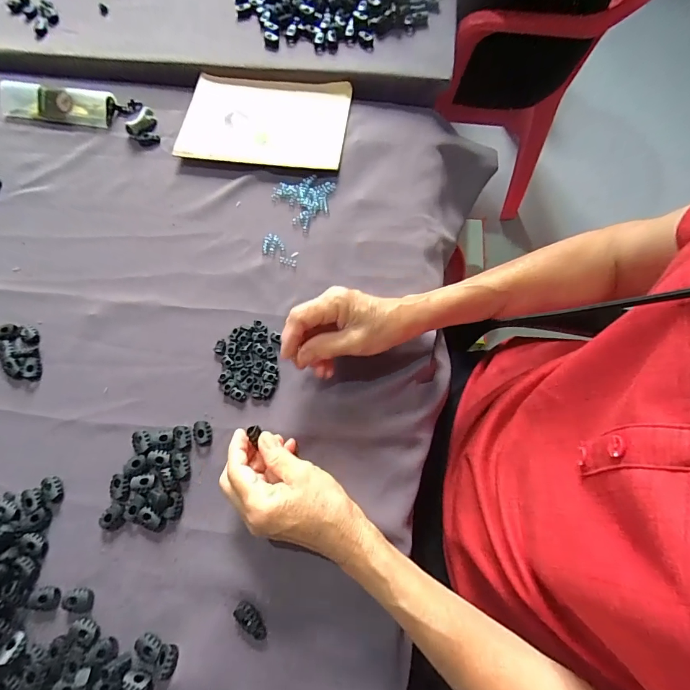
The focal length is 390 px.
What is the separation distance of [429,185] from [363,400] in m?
0.282

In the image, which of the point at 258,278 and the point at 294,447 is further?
the point at 258,278

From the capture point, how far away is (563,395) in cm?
31.1

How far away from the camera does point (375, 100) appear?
52.1 cm

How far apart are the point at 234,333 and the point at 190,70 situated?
1.285 feet

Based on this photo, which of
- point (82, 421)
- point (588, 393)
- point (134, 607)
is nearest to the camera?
point (588, 393)

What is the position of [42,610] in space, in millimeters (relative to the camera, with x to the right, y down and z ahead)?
(-252, 219, 323)

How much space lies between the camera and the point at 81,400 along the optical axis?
38.3 cm

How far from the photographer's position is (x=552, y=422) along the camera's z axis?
1.044ft

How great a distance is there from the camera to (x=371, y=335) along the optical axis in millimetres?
340

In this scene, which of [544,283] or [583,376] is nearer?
[583,376]

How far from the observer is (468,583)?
0.363m

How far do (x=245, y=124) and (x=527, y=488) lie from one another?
0.517 meters

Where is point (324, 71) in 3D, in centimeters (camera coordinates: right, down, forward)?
(-2.9, -36.7, 51.0)

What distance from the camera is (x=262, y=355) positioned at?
39.7cm

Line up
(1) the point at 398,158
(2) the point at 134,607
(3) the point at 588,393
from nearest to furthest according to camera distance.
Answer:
(3) the point at 588,393 → (2) the point at 134,607 → (1) the point at 398,158

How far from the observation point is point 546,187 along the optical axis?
1.494 metres

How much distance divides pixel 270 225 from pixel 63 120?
1.131ft

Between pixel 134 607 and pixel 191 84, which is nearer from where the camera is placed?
pixel 134 607

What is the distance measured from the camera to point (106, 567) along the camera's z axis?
1.111 feet

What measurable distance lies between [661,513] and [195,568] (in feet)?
1.078

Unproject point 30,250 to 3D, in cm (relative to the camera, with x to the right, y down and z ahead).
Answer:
(-37.6, -11.4, 44.5)

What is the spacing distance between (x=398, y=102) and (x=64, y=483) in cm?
58.8
